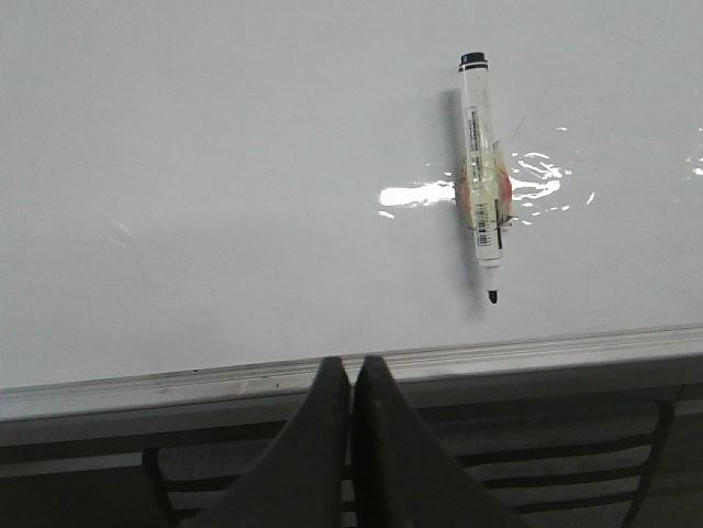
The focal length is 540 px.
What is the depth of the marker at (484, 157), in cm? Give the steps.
Physical span: about 12.3 cm
Edges: (484, 54), (484, 282)
Span in the image = 282 - 54 = 228 px
Distance = focal length * physical span / span in the image = 540 * 12.3 / 228 = 29.1 cm
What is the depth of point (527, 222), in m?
0.319
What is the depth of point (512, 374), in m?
0.321
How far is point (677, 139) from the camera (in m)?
0.317
